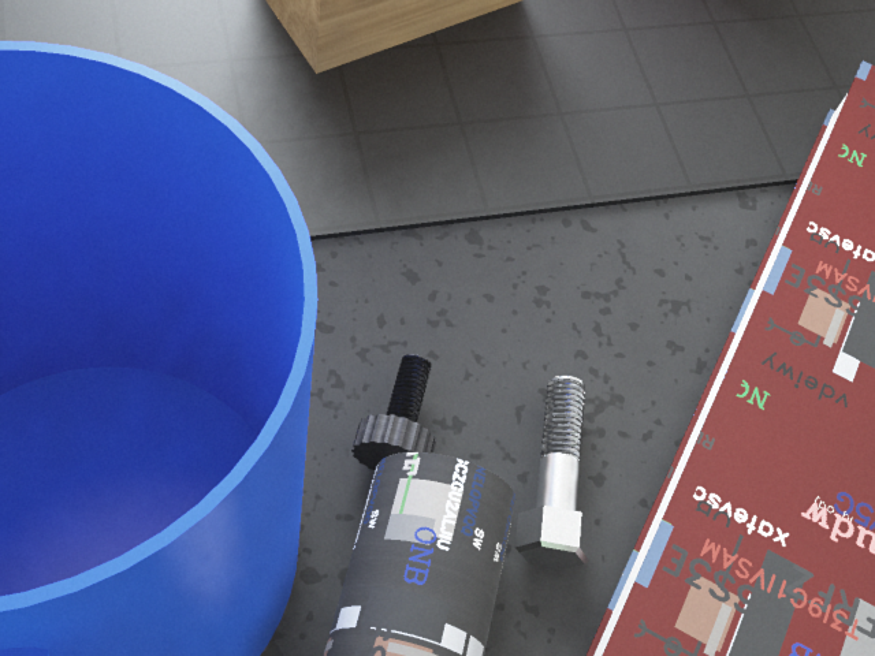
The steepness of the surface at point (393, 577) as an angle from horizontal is 25 degrees.
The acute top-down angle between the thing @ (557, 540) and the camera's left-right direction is 82 degrees.
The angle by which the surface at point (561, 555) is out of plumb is 1 degree.
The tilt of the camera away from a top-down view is 30 degrees.
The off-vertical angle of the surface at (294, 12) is 0 degrees.
